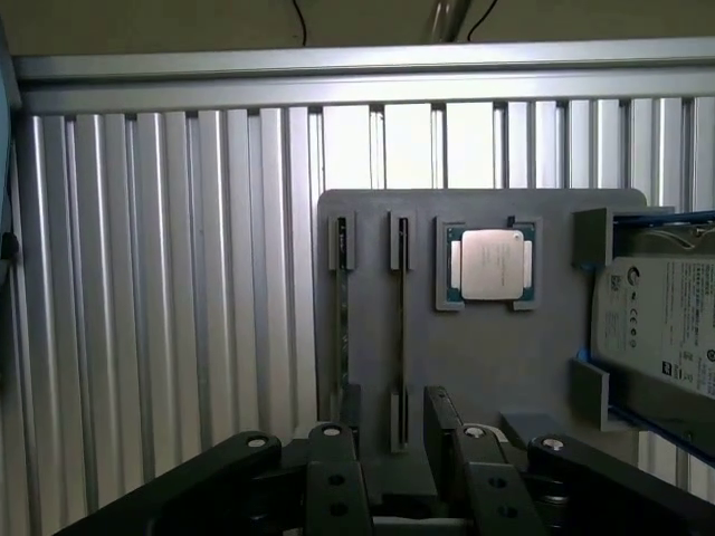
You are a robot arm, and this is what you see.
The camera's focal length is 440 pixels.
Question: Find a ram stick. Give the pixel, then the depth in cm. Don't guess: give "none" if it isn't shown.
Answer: <402, 334>, 27.2 cm

